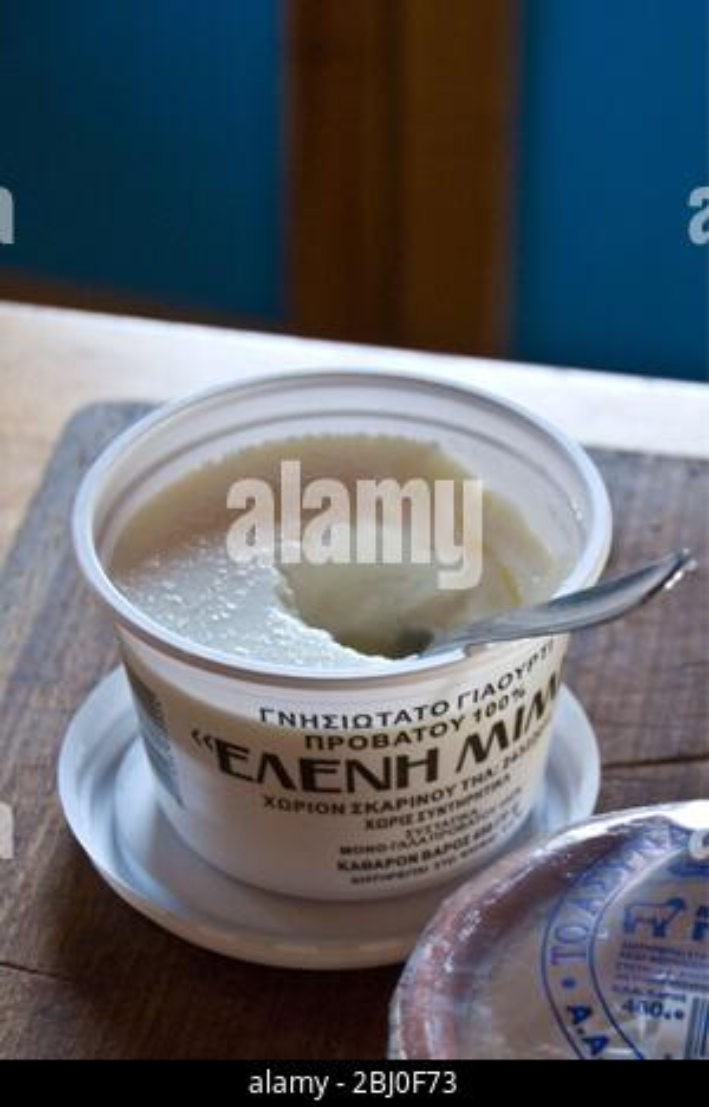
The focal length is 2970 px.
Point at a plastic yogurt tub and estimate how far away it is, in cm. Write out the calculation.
Pixel: (362, 727)
Opposite edges: (339, 897), (358, 372)
Apparent span = √((358 − 339)² + (897 − 372)²) = 525 px
True span ≈ 11.9 cm
Depth = focal length × true span / apparent span = 2970 × 11.9 / 525 = 67.3 cm
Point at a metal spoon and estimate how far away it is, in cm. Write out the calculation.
Pixel: (563, 609)
Opposite edges: (410, 654), (696, 566)
Apparent span = √((696 − 410)² + (654 − 566)²) = 299 px
True span ≈ 6.4 cm
Depth = focal length × true span / apparent span = 2970 × 6.4 / 299 = 63.6 cm
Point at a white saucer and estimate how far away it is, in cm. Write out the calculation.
Pixel: (244, 907)
Opposite edges: (79, 840), (584, 817)
Apparent span = √((584 − 79)² + (840 − 817)²) = 506 px
True span ≈ 12.0 cm
Depth = focal length × true span / apparent span = 2970 × 12.0 / 506 = 70.4 cm
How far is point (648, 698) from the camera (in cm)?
75.2
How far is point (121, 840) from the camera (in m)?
0.711
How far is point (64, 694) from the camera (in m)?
0.756
